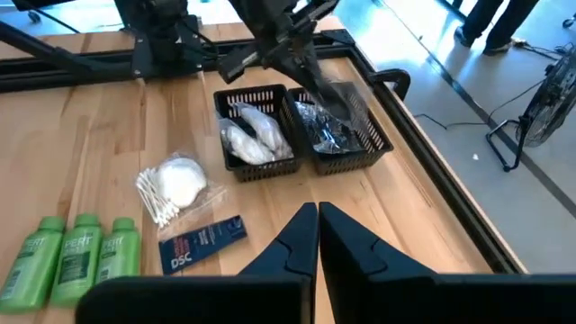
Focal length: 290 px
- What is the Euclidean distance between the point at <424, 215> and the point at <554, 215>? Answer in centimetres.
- approx 151.6 centimetres
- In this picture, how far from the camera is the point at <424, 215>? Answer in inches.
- Depth: 15.7 inches.
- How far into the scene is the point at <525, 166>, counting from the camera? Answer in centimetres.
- About 160.8 centimetres.
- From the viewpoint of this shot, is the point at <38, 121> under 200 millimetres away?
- No
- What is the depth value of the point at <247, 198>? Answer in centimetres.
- 39.7 centimetres from the camera.
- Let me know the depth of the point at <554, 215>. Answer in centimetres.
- Its depth is about 142.4 centimetres.
